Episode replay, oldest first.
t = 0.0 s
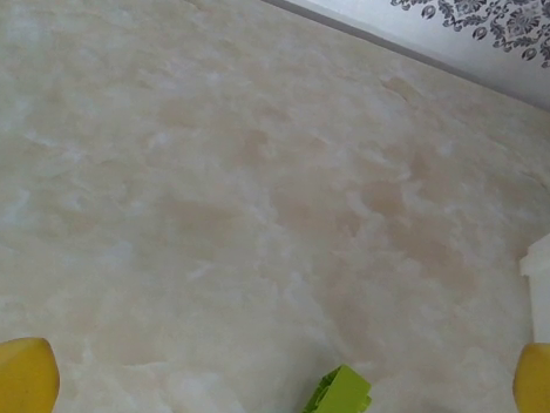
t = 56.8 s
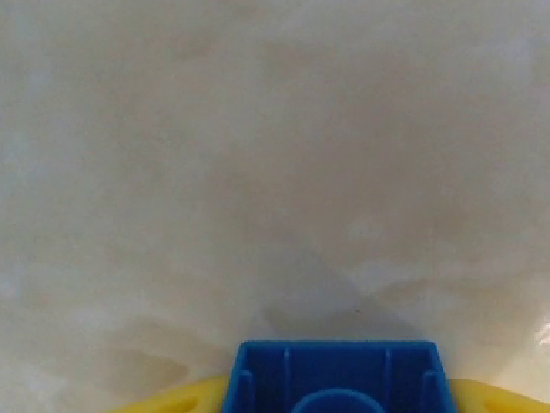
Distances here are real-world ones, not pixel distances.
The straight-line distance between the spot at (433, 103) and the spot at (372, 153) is 11 mm.
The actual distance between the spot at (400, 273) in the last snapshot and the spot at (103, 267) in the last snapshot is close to 46 mm.
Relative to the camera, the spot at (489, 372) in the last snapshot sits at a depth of 89 mm.
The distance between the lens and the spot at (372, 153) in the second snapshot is 80 mm.
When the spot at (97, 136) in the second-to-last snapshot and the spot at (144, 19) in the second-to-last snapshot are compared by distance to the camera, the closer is the spot at (97, 136) in the second-to-last snapshot.
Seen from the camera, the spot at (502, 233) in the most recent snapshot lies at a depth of 82 mm.
